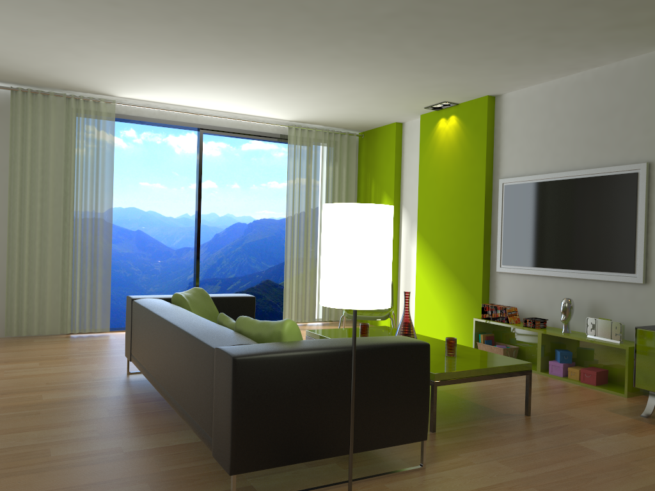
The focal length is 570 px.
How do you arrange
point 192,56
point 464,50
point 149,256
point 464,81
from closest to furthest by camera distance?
point 464,50, point 192,56, point 464,81, point 149,256

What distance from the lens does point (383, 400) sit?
8.57ft

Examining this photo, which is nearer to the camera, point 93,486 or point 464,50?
point 93,486

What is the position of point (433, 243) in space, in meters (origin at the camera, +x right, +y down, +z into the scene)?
(1.21, -0.03, 6.49)

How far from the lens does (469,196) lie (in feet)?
19.6

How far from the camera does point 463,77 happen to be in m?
5.18

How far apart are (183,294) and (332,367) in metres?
2.14

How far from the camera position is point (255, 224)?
13.3 m

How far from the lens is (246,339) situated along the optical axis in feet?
8.87

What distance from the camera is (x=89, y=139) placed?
6167 millimetres

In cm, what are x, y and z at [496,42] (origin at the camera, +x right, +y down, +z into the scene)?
(128, -153, 428)

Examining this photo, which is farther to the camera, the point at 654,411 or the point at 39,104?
the point at 39,104

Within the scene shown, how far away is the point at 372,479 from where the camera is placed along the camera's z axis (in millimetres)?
2622

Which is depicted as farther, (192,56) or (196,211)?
(196,211)

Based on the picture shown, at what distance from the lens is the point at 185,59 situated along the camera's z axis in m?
4.90

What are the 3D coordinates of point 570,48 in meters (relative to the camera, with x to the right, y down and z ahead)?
(1.87, -1.52, 4.37)

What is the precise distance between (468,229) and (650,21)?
8.68ft

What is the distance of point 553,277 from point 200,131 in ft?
14.3

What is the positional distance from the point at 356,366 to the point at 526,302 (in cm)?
337

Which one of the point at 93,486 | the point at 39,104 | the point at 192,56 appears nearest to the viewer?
the point at 93,486

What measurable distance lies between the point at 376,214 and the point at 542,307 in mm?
3680

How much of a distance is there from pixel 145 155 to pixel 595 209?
10.2 metres

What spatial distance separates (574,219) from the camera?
4927 millimetres
